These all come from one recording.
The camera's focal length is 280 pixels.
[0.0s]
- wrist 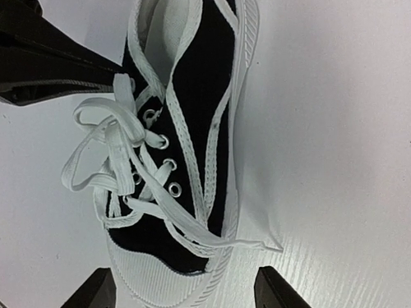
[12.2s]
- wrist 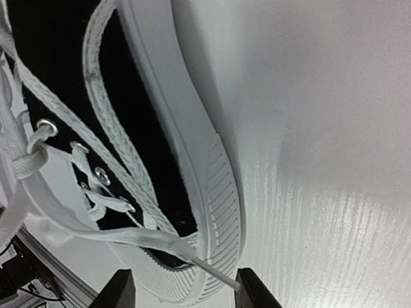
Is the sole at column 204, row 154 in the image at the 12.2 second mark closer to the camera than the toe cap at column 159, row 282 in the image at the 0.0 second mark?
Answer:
Yes
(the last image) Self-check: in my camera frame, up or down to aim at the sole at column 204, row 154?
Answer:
Up
